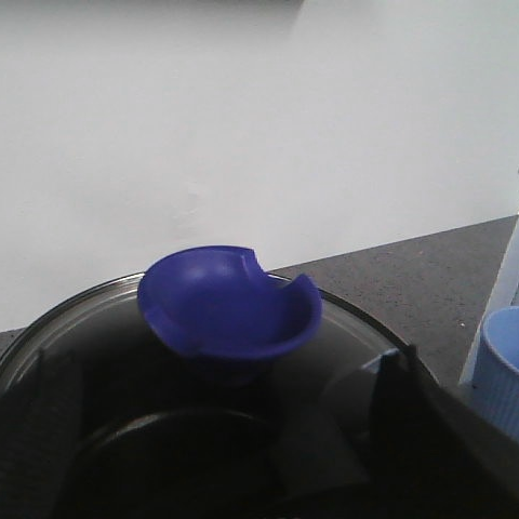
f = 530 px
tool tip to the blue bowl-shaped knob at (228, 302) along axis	0.064 metres
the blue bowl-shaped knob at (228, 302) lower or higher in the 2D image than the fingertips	higher
